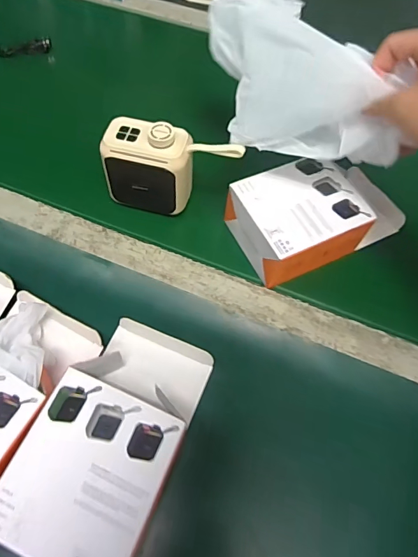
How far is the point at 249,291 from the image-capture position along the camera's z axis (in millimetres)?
417

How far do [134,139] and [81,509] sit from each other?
1.027 feet

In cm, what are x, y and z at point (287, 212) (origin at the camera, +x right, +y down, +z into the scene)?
(7.4, -6.3, 38.8)

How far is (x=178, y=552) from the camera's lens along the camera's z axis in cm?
32.6

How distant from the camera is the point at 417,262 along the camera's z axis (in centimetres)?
46.0

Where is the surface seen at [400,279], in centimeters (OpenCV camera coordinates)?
(21.6, 0.0, 47.3)

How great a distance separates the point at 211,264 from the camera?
432mm

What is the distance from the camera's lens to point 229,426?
1.184 ft

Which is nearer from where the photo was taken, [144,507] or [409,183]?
[144,507]

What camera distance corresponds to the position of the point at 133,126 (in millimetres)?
398

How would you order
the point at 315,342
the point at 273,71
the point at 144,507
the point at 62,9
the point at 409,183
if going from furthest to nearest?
the point at 62,9 → the point at 409,183 → the point at 315,342 → the point at 273,71 → the point at 144,507

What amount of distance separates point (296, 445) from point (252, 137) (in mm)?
274

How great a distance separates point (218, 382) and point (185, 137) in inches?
9.23

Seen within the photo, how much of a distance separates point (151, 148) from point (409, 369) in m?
0.319

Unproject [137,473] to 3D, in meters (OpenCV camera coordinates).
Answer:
(-0.047, 0.128, 0.275)

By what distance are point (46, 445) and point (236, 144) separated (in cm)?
28.8

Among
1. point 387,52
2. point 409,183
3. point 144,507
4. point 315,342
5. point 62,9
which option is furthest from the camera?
point 62,9

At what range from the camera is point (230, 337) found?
15.00 inches

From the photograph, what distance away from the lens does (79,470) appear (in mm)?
273

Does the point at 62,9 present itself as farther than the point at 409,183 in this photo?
Yes

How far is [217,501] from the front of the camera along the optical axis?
346 millimetres

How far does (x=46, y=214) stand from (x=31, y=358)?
7.91 inches

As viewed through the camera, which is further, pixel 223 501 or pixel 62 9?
pixel 62 9
